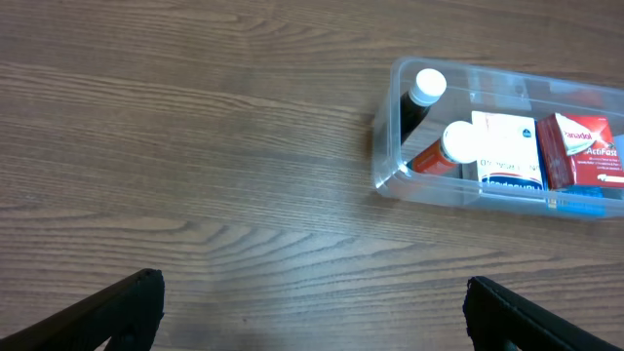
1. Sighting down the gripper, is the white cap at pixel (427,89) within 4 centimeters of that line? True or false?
false
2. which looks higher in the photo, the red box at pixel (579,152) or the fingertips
the red box at pixel (579,152)
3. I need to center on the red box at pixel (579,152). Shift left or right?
right
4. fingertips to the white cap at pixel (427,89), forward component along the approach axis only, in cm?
22.5 centimeters
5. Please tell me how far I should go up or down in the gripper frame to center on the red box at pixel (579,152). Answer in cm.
down 5.7 centimeters
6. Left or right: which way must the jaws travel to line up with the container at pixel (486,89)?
right
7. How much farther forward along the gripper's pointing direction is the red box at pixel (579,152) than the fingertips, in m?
0.253 meters
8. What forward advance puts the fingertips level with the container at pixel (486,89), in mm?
287 millimeters
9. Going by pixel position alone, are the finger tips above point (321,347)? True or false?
true
